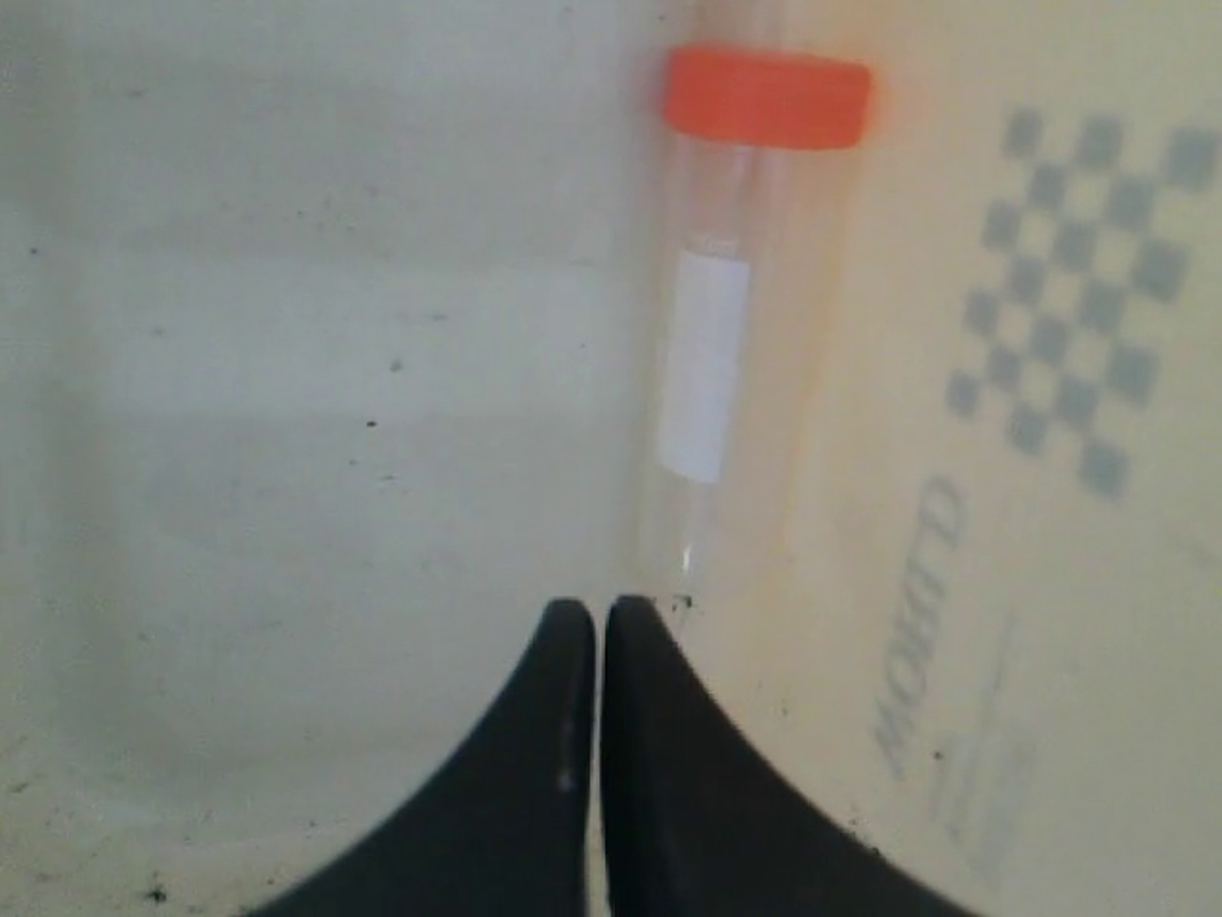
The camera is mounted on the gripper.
Operator: How long is the orange cap please? Reply in plain English.
Robot: I'd put the orange cap at 3.3 centimetres.
Operator: Tell me if the orange cap would slide into a 3 centimetres opening without touching the sides.
Robot: Yes.
